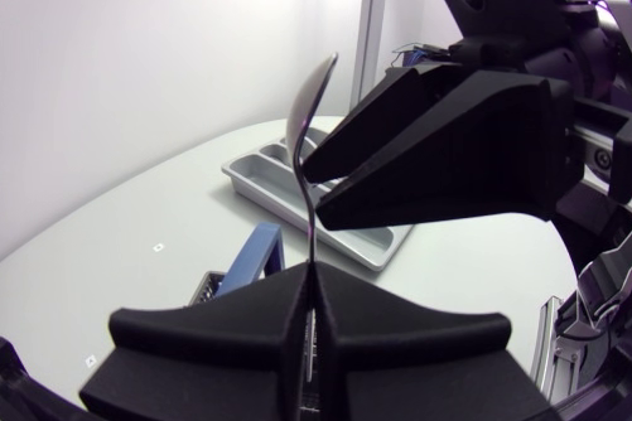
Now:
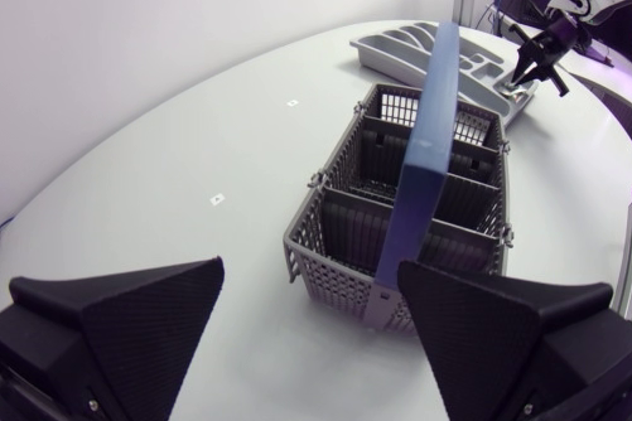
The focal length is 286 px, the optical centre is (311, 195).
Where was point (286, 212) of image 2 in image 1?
hidden
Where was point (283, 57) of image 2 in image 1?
[161, 178]
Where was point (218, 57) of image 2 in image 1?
[100, 176]
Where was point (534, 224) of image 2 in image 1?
hidden
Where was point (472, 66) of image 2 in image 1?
hidden
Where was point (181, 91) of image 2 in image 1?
[66, 212]
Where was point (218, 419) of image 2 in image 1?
out of view
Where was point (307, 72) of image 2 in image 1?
[179, 202]
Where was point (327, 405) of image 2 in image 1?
out of view
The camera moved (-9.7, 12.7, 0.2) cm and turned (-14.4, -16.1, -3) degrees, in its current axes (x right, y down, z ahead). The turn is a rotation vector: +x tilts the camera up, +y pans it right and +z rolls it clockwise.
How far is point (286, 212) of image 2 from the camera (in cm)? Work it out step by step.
Match in image 1: hidden, so can't triangulate
Estimated depth ≈ 34.7 cm
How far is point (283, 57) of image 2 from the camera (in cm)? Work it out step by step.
Match in image 1: (161, 178)
Lens distortion: too large to triangulate
Estimated depth ≈ 64.5 cm
